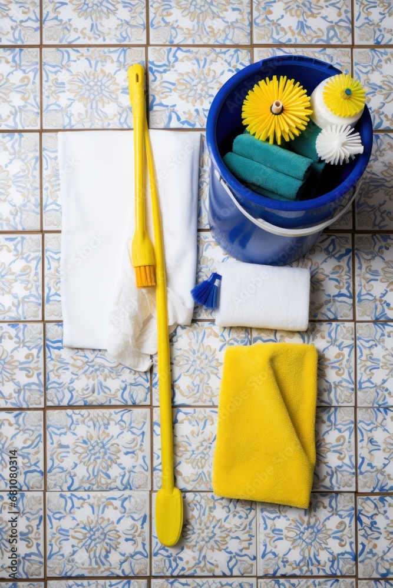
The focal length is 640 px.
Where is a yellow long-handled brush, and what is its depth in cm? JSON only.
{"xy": [139, 233], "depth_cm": 136.3}
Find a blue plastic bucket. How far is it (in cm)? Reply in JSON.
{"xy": [256, 211], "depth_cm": 119.1}
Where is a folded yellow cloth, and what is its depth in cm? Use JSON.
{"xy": [267, 424], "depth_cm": 136.8}
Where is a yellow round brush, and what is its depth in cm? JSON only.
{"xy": [276, 109], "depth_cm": 112.1}
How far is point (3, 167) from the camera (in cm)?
143.2
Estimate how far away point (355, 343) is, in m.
1.438
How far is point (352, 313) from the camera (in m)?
1.437
